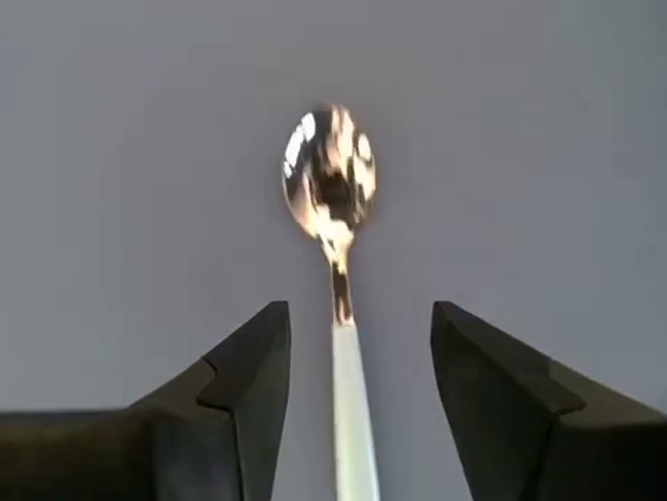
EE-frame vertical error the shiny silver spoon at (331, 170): up by 1.0 inches
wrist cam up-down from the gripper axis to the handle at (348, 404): down by 2.2 inches
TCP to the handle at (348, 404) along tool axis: 1.6 inches
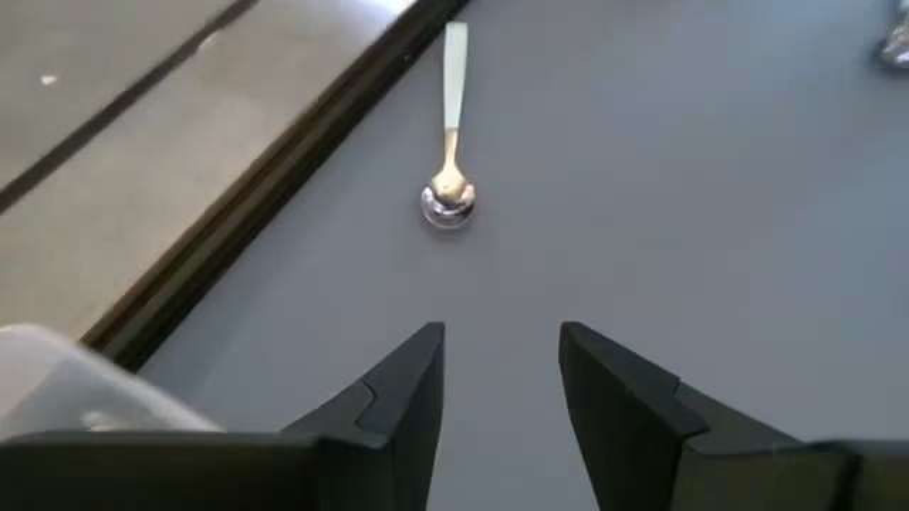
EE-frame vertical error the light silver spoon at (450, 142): up by 1.1 inches
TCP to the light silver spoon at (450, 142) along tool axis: 6.8 inches
